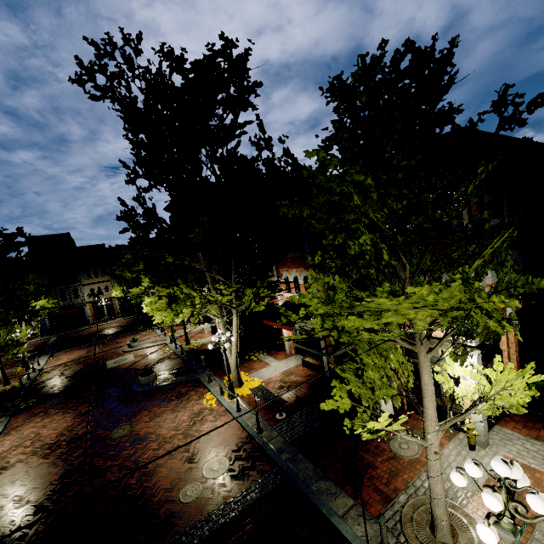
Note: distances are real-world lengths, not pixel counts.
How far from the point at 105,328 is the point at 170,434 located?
31513 mm

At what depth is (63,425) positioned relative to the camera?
46.9 ft

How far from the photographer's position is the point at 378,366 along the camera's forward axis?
657cm

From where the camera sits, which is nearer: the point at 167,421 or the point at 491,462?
the point at 491,462

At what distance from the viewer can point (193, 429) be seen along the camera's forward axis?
479 inches

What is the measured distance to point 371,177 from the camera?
405cm

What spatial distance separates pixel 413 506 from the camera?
7184 millimetres

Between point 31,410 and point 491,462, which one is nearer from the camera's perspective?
point 491,462

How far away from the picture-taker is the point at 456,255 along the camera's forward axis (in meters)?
6.09

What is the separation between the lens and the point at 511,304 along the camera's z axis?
3387 millimetres

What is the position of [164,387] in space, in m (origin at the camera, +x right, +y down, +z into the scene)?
(-6.65, 7.12, 16.81)

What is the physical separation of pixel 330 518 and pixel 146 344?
2335 cm

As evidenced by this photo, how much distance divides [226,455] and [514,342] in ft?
37.5

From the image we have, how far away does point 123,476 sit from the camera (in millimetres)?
3225

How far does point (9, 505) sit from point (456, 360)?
49.2ft

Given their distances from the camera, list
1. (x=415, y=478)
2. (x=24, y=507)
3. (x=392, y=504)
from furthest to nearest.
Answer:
(x=24, y=507) > (x=415, y=478) > (x=392, y=504)

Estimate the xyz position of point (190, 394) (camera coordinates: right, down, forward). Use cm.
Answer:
(-458, 693, 1534)

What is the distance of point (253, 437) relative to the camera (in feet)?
35.5

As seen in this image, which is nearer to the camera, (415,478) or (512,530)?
(512,530)

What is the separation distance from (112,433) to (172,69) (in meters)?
15.8

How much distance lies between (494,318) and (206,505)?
30.9 feet

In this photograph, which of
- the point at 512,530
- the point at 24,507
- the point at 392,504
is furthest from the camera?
the point at 24,507

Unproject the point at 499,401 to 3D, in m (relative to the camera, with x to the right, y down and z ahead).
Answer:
(5.20, 2.96, 6.21)
